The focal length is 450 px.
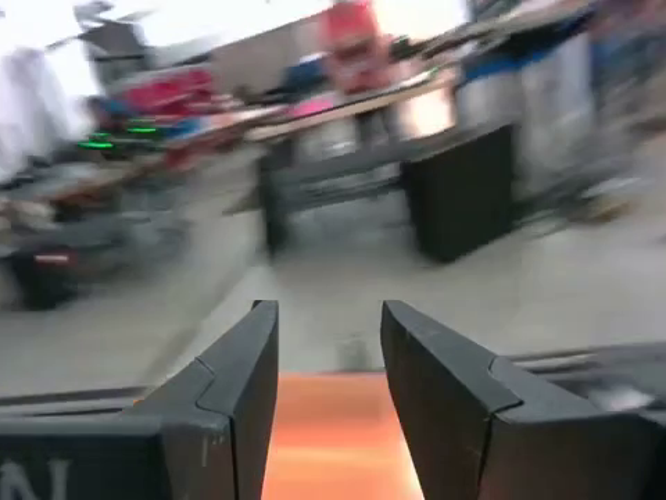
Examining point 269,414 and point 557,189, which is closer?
point 269,414

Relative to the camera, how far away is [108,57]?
428.7 cm

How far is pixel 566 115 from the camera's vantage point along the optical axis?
310.2cm

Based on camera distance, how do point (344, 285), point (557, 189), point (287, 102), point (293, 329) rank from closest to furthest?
point (293, 329) → point (344, 285) → point (557, 189) → point (287, 102)

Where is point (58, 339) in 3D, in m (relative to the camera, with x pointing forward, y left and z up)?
(2.689, 1.721, -0.563)

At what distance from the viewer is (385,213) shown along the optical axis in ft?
10.584

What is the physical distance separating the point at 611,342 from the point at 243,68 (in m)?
4.305

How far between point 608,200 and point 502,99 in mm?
978

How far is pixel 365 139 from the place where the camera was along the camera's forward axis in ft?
9.243

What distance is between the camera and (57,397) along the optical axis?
2.075 m

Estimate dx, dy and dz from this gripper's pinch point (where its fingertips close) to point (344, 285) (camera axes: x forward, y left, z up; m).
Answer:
(2.289, -0.055, -0.168)

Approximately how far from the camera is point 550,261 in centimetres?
211.4

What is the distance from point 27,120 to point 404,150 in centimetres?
372.0

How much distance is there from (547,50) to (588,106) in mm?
452

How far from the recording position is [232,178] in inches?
214.38

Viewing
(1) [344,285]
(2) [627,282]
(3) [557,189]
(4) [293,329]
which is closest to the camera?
(2) [627,282]

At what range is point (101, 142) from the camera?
3548 mm

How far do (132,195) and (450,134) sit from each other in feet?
7.961

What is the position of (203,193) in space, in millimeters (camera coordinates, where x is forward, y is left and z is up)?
(5301, 1563, 675)

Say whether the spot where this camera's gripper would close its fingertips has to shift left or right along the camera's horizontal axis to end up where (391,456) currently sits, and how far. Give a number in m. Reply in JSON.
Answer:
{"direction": "right", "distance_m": 0.032}

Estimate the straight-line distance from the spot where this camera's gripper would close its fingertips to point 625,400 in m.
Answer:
0.240

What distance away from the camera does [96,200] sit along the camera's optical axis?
3.355 meters

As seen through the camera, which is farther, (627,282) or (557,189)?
(557,189)

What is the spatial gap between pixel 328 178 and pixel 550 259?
1306 millimetres

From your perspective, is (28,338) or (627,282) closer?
(627,282)

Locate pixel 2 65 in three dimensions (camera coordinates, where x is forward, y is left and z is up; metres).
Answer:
(3.850, 3.038, 1.690)

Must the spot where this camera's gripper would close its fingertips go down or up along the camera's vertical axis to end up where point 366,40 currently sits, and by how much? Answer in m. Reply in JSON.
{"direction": "up", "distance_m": 1.223}
